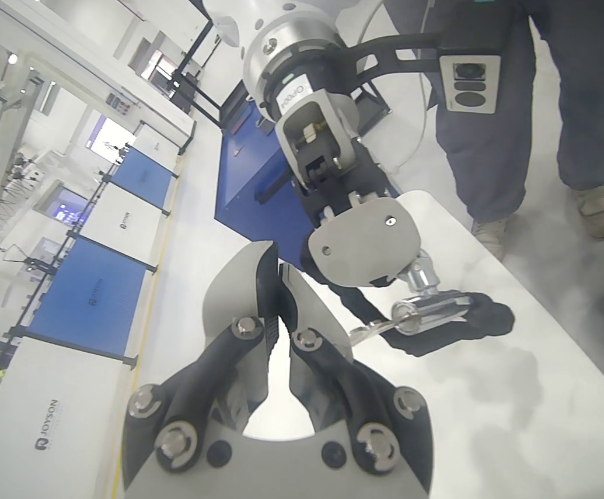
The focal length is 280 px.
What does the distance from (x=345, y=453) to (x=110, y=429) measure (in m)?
3.313

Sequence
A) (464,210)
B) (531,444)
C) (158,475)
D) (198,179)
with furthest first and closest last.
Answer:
(198,179) > (464,210) > (531,444) > (158,475)

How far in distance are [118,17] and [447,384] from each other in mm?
8196

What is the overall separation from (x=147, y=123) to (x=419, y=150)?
6261 millimetres

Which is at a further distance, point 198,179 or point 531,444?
point 198,179

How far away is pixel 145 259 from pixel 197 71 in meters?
4.439

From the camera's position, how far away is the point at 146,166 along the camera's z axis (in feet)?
16.786

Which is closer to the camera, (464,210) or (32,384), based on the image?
(464,210)

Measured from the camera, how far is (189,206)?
4128 mm

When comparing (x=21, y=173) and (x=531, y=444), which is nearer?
(x=531, y=444)

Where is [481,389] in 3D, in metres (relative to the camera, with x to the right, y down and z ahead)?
(0.221, 0.172, 0.343)

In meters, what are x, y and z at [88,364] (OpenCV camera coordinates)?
(-2.122, 1.138, 2.492)

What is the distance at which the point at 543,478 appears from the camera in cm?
26.5

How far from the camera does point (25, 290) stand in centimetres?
404.9

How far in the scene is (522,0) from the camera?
0.450 metres

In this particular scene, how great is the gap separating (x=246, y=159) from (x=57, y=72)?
246.24 inches

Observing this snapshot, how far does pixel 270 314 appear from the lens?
4.21 inches

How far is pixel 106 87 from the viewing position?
515.2 cm

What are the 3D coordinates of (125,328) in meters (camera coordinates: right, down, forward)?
(-2.059, 0.922, 3.029)

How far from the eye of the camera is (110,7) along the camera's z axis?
5297mm

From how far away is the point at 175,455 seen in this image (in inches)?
2.08

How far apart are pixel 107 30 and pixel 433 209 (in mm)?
7890

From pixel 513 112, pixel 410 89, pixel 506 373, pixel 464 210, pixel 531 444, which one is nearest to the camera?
pixel 531 444
